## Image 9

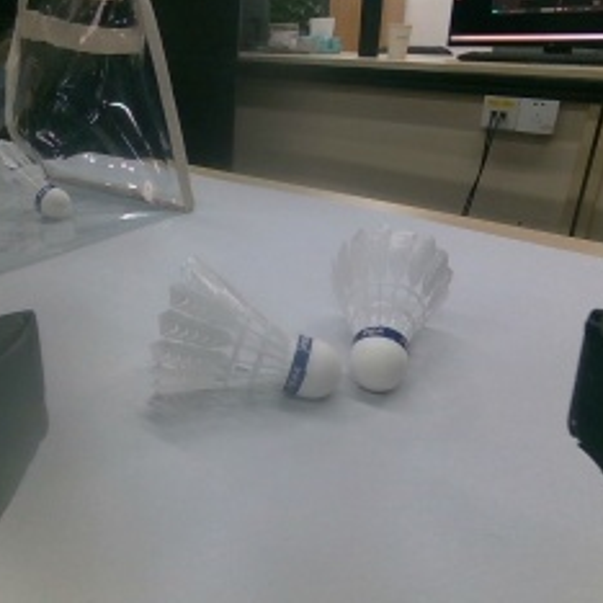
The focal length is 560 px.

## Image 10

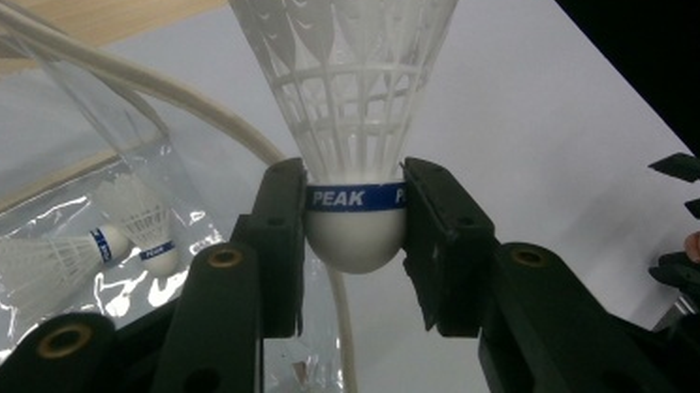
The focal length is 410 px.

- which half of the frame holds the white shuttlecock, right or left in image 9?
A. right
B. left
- A
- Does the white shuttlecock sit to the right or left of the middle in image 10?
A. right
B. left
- B
